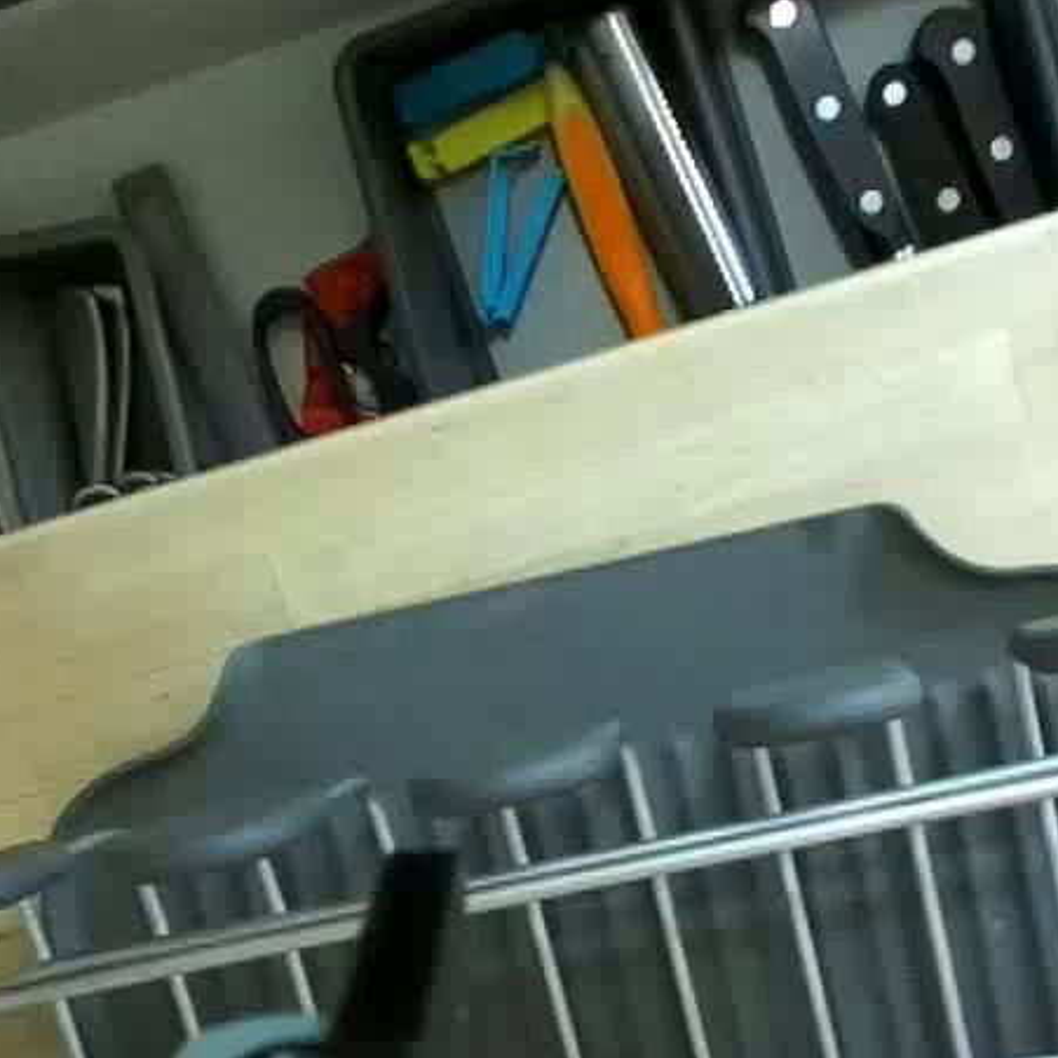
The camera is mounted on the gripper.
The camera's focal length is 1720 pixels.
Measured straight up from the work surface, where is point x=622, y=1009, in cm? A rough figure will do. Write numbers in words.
five centimetres
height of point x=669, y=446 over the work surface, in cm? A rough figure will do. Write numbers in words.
zero centimetres
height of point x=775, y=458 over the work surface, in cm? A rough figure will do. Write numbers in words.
zero centimetres
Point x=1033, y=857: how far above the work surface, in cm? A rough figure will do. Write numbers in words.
five centimetres
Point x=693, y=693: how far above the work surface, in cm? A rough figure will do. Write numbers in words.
four centimetres
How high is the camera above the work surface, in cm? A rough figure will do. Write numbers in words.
forty-four centimetres
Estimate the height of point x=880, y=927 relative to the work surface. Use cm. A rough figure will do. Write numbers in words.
five centimetres
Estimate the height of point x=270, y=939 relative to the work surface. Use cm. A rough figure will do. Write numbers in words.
six centimetres
